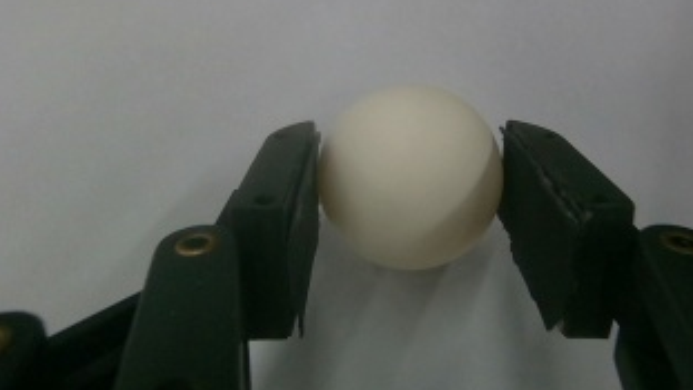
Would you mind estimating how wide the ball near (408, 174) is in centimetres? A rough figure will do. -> 3 cm
